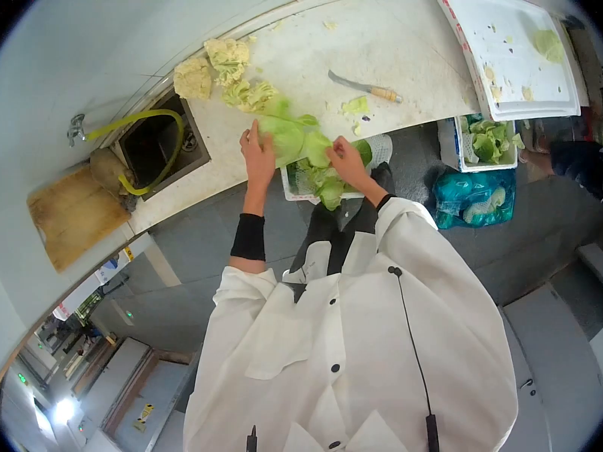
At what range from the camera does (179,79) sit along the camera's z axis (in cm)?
48.4

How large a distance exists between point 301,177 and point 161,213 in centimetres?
67.8

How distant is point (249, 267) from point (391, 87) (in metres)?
0.562

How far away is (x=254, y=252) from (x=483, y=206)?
1.495 metres

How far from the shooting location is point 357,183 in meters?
0.492

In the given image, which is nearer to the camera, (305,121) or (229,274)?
(229,274)

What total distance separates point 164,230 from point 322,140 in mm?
1686

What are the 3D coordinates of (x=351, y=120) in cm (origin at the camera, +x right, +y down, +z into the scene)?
(13.5, -28.5, 56.8)

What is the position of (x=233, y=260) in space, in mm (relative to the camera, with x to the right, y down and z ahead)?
(-133, 67, 432)

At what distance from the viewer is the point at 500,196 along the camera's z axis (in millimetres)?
1119

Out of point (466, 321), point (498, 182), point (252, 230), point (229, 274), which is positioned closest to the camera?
point (466, 321)

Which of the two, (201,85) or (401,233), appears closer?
(401,233)

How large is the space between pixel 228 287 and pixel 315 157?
363 mm

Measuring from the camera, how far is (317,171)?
105.9cm

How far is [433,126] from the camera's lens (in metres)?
1.147

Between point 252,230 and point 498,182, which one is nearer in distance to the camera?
point 252,230

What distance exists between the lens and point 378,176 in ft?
3.627

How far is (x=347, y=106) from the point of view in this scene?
553 mm

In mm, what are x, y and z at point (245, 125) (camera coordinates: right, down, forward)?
(-159, -287, 601)

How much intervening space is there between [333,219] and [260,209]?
1.884 ft

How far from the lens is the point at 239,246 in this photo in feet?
1.463

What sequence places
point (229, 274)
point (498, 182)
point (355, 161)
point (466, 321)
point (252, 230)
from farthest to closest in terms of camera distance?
1. point (498, 182)
2. point (355, 161)
3. point (252, 230)
4. point (229, 274)
5. point (466, 321)

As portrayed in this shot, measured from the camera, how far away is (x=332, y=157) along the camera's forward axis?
52.4 centimetres
